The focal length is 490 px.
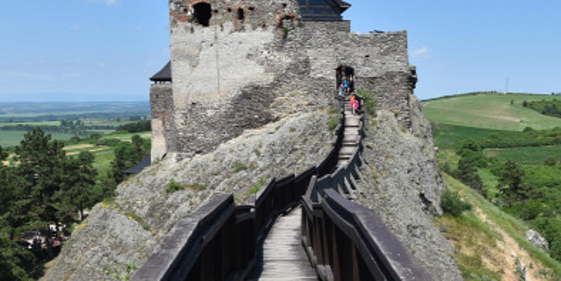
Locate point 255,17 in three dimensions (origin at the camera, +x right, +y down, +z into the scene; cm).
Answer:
(-113, -573, 2333)

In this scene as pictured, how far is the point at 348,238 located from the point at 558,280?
27.0 metres

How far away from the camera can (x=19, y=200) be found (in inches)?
1534

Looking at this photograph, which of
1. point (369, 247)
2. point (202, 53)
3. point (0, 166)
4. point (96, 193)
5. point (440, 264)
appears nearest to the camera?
point (369, 247)

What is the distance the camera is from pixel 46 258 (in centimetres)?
4384

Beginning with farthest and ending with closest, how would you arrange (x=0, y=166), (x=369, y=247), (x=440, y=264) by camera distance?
(x=0, y=166), (x=440, y=264), (x=369, y=247)

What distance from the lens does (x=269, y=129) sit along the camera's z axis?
2342 cm

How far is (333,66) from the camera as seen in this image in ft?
79.0

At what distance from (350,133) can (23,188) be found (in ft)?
98.0

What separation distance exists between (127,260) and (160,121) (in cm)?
1002

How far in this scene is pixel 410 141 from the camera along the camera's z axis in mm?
24420

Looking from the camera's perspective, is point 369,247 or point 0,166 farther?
point 0,166

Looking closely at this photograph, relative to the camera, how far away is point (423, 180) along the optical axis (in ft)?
80.7

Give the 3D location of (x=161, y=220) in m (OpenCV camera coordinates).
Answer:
(-5.02, 3.39, 21.53)

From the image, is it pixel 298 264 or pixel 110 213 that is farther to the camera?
pixel 110 213

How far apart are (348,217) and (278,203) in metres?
8.33

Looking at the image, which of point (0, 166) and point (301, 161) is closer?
point (301, 161)

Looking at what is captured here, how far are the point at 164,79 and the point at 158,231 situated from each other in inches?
504

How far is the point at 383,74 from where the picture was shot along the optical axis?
2469 cm

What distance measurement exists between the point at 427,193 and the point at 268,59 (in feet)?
34.6

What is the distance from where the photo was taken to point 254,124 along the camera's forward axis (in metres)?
24.1

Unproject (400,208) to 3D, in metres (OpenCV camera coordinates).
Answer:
(4.79, 2.71, 19.30)

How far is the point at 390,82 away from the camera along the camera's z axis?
2475 cm
